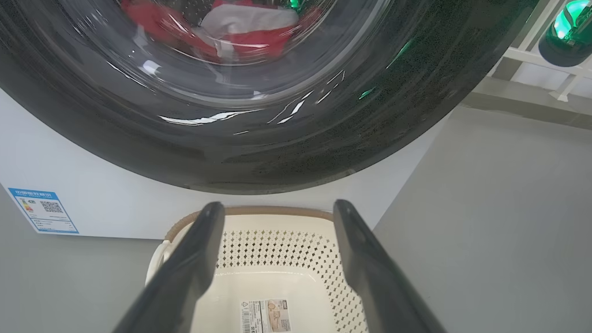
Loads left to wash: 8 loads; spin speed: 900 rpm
Range to the black door seen at (197, 152)? A rough figure will do.
Looking through the camera, the black door seen at (197, 152) is about 13 inches away.

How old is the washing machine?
Can't tell from the photo

Work out how far the blue label seen at (42, 209) is from the camera's viewpoint. A rough figure will do.
The blue label seen at (42, 209) lies at roughly 16 inches from the camera.

I need to know which of the washer seen at (81, 193) and the basket seen at (278, 245) is farther from the camera.
In terms of distance to the camera, between the washer seen at (81, 193) and the basket seen at (278, 245) the larger belongs to the basket.

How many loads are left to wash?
There are 8 loads left to wash.

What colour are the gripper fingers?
Dark grey

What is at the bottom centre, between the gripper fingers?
A plastic basket with holes

